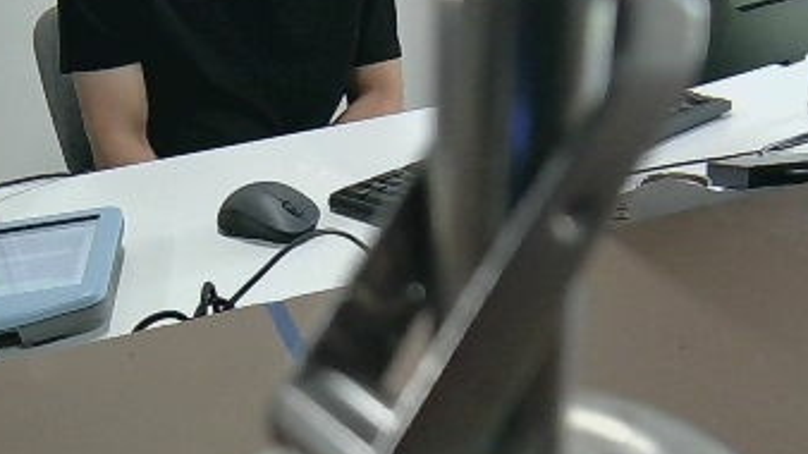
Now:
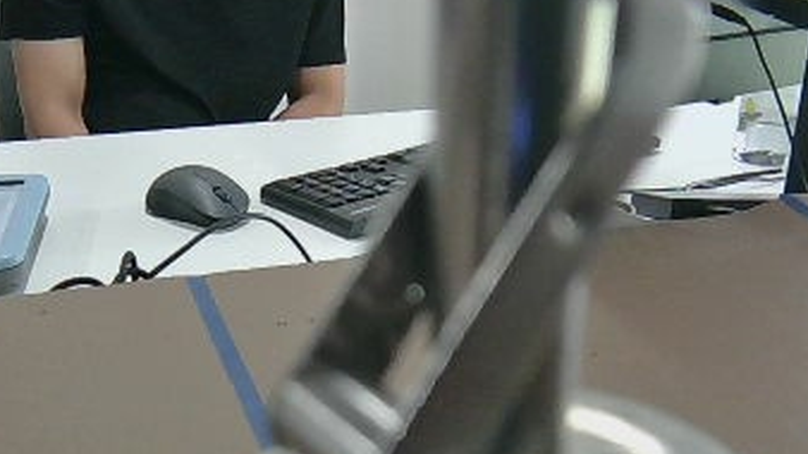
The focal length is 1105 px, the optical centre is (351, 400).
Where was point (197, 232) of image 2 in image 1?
[272, 252]
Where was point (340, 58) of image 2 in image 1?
[395, 53]
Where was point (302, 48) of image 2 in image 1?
[356, 48]
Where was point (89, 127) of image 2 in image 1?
[156, 152]
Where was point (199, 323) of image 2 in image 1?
[283, 353]
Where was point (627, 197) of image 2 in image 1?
[699, 168]
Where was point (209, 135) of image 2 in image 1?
[273, 147]
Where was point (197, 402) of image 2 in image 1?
hidden
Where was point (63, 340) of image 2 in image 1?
[152, 381]
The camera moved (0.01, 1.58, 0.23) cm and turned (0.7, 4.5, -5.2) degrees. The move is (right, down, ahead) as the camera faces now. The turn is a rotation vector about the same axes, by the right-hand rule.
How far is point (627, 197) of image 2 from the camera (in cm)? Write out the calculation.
Match in image 1: (699, 168)
Lens distortion: small
Corrected for the turn = (699, 168) rotated by (-0.7, -4.5, 5.2) degrees = (623, 215)
Disparity in y = 215 − 197 = 18 px
Pixels from centre = 215 − 400 = -185 px
Depth = (focal length × move down − pixels from centre × move ahead) ÷ disparity = (1105 × 1.58 − (-185) × 0.23) ÷ 18 = (1745.9 − (-42.55)) ÷ 18 = 1788.45 ÷ 18 = 99.4 cm
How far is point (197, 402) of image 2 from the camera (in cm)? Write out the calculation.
Match in image 1: hidden, so can't triangulate
Estimated depth ≈ 50.3 cm
